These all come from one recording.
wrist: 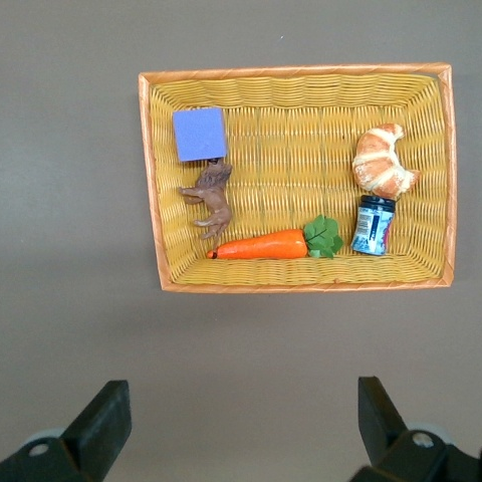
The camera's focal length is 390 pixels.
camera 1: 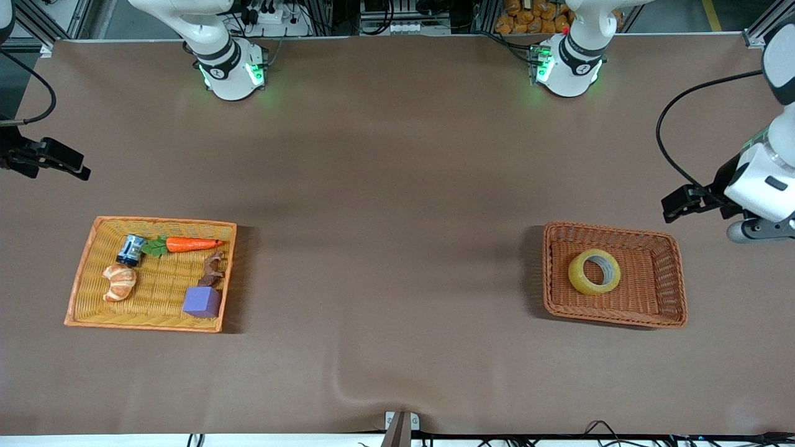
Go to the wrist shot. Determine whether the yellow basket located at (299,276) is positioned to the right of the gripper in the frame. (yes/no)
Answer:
yes
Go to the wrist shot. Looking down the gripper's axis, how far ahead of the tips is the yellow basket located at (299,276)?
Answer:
365 millimeters
